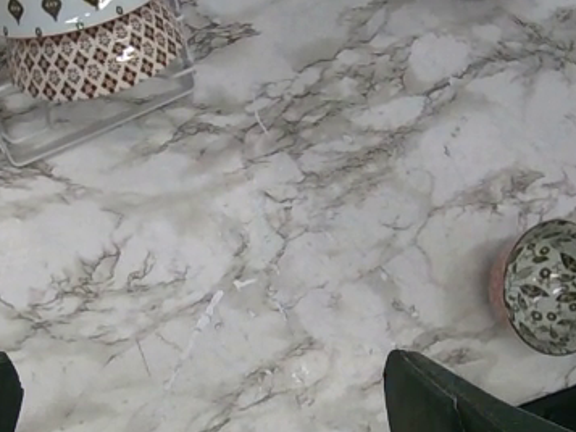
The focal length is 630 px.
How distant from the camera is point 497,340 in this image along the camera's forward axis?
1.971 feet

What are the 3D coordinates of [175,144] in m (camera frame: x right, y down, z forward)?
(-0.091, -0.057, 0.508)

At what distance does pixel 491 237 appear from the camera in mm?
610

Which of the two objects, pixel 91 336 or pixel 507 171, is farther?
pixel 507 171

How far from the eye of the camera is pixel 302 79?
1.824 ft

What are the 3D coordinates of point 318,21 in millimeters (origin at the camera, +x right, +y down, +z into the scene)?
(25, -166, 568)

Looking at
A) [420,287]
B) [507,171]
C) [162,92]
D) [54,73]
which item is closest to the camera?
[54,73]

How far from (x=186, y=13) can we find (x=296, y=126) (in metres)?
0.127

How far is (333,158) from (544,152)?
0.226m

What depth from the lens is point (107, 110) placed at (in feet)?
1.610

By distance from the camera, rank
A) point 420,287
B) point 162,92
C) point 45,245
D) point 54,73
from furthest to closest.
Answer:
point 420,287 → point 162,92 → point 45,245 → point 54,73

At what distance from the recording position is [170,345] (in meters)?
0.487

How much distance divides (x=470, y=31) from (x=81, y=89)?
397 mm

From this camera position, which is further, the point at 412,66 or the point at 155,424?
the point at 412,66

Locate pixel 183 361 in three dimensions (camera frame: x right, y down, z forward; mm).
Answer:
(-83, 116, 490)

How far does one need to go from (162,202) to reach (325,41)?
202mm

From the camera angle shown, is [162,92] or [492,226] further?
[492,226]

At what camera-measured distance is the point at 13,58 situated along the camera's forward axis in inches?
14.89

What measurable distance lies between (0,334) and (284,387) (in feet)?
0.752

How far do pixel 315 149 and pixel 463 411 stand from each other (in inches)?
18.11

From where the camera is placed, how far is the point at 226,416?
498 mm

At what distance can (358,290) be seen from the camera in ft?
1.816

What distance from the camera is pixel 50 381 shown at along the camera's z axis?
451 millimetres
